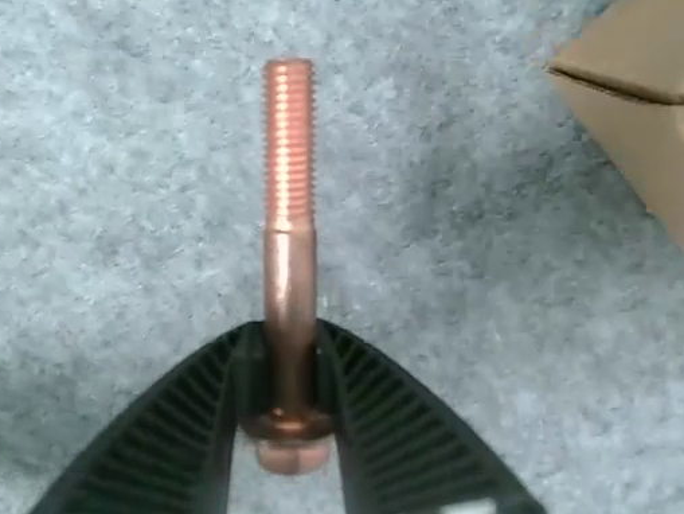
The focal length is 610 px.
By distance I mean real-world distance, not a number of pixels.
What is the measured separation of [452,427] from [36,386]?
17.6 centimetres

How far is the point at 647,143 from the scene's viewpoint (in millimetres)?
161

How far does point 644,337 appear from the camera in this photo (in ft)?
0.789

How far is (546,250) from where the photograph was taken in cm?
21.9

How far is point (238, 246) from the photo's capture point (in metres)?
0.204

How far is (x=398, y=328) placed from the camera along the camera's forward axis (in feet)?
0.740

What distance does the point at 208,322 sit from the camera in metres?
0.215

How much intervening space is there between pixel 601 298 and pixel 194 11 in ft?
0.569

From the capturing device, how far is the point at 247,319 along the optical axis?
0.216 meters

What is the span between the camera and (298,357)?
0.122 meters

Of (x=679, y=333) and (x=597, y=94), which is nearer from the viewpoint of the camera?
(x=597, y=94)

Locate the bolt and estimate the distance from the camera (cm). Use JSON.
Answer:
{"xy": [290, 182], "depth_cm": 12.0}

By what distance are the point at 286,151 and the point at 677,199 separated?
123 mm

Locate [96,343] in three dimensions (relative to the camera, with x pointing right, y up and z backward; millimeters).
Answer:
(-87, -31, -213)

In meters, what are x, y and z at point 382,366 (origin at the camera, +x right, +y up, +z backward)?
(0.008, -0.021, -0.115)

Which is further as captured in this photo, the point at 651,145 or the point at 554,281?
the point at 554,281

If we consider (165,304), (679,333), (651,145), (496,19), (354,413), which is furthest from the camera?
(679,333)

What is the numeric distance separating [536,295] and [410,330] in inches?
1.89
